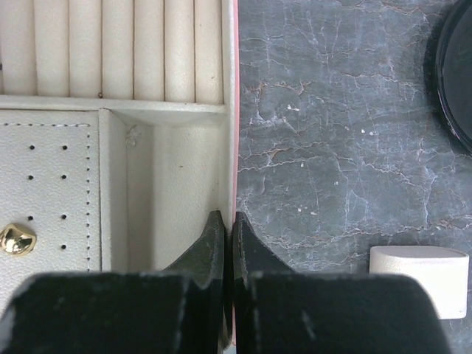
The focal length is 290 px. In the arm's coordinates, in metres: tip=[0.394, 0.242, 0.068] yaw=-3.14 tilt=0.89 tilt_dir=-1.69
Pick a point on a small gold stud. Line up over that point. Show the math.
Small gold stud: pixel (17, 239)
Where the gripper would land: (219, 208)
Gap right in the picture: about -0.087 m
Gap up in the picture: about -0.003 m
Picture right, in the arm's axes = (cos(yaw), sin(yaw)) = (cos(-3.14), sin(-3.14)) = (-1.000, -0.002)
Picture up, in the arm's axes = (-sin(yaw), cos(yaw)) = (0.002, -1.000)
Move = gap right * picture right + gap up * picture up = -0.087 * (-1.000, -0.002) + (-0.003) * (0.002, -1.000) = (0.087, 0.003) m
Goal = tip + move = (0.394, 0.242) + (0.087, 0.003) = (0.481, 0.245) m
Distance to move = sqrt(0.087^2 + 0.003^2) = 0.087 m
Lined up before moving (within 0.02 m)? 0.087 >= 0.02, so no
